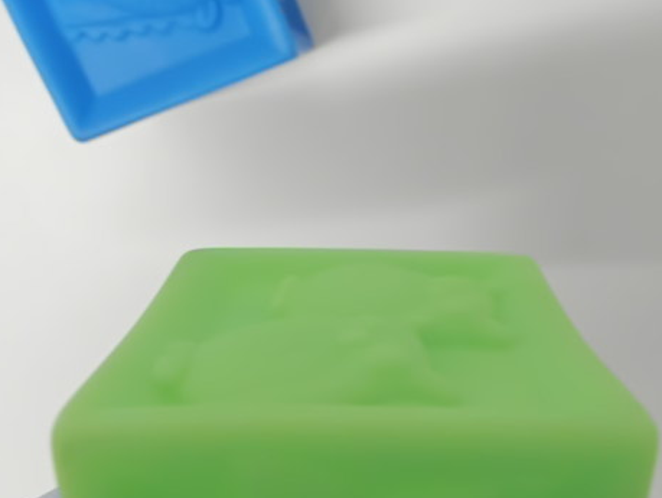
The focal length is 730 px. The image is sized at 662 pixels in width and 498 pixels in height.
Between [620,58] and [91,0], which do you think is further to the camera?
[620,58]

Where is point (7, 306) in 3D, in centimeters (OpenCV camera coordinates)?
(-10.1, 1.8, 23.6)

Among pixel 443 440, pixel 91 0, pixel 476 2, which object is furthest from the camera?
pixel 476 2

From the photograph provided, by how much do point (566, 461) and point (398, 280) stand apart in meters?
0.035

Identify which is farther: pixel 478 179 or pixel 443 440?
pixel 478 179

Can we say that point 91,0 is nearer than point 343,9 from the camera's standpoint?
Yes

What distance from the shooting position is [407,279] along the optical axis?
9.8cm

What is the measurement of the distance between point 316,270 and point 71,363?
163mm

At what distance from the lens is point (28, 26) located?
0.537ft

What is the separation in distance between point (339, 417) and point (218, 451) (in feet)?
0.039

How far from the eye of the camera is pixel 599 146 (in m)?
0.212

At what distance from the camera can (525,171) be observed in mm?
215

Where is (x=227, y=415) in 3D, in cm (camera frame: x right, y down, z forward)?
(-1.0, 1.6, 7.0)

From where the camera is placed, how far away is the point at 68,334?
0.778 feet

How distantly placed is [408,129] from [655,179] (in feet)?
0.245

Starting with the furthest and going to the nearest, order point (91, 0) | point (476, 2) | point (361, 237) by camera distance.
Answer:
point (361, 237), point (476, 2), point (91, 0)

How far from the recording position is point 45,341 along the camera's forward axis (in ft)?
0.782

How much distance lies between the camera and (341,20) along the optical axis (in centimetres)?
20.6

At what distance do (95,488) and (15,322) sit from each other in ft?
0.598

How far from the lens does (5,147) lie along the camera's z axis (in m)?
0.222

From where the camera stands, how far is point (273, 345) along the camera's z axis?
0.081 meters

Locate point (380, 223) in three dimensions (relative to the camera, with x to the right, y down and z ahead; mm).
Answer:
(15, -8, 222)

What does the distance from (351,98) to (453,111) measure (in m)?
0.030
